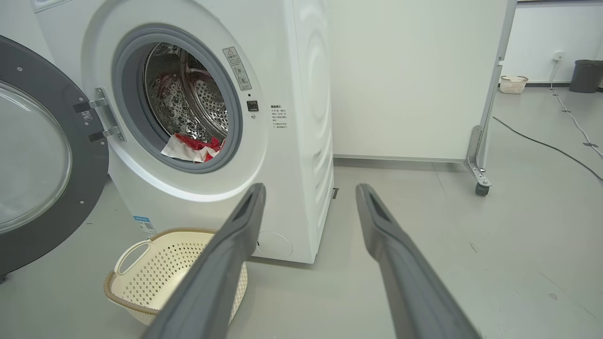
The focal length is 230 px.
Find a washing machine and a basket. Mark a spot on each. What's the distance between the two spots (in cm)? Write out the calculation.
Washing machine: pixel (239, 76), depth ≈ 44.1 cm
Basket: pixel (141, 286), depth ≈ 57.1 cm
Offset in the image plane ≈ 53.7 cm
Depth offset = 57.1 - 44.1 = 13.0 cm
Distance = sqrt(offset in the image plane^2 + depth offset^2) = sqrt(53.7^2 + 13.0^2) = 55.3 cm
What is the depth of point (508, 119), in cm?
165.3
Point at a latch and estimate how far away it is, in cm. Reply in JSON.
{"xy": [99, 104], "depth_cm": 54.0}
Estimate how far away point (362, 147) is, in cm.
108.5
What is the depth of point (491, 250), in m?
0.684
